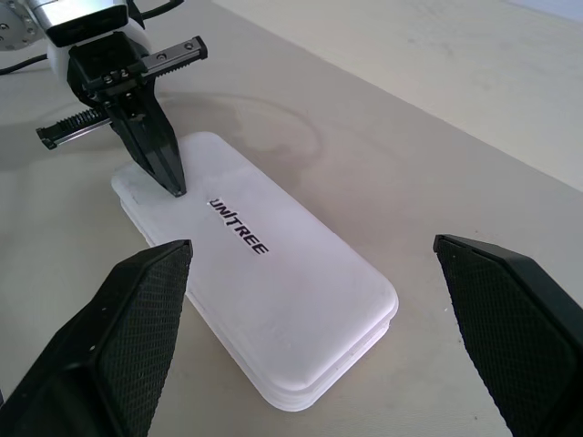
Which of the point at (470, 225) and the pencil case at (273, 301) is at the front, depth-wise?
the pencil case at (273, 301)
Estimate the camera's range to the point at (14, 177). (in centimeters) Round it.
approx. 26 centimeters
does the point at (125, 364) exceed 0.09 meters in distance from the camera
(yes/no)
no
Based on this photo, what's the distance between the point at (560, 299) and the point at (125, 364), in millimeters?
approx. 79 millimeters
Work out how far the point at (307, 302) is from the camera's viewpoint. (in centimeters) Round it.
approx. 17 centimeters
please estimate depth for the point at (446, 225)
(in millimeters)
approx. 230 millimeters
